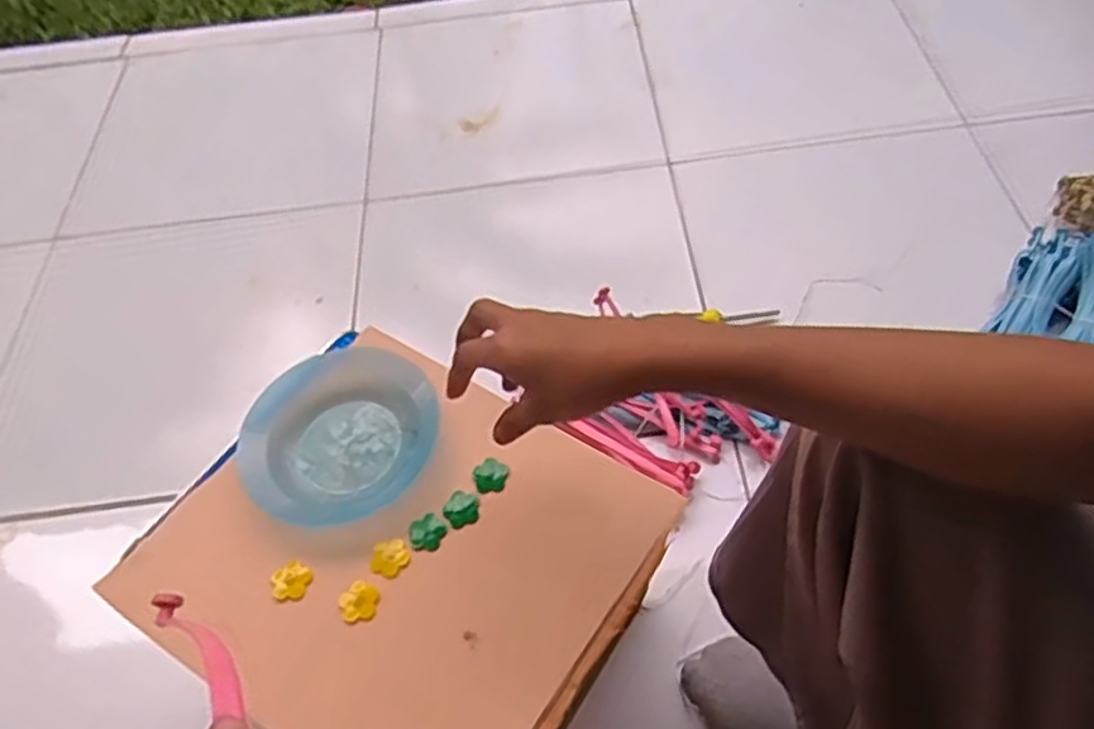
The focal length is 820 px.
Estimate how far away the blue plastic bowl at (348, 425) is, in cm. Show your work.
Edge pixels: (237, 438), (437, 438)
Real size ≈ 13.3 cm
Size in the image = 437 - 237 = 200 px
Depth = focal length · real size / size in the image = 820 · 13.3 / 200 = 54.5 cm
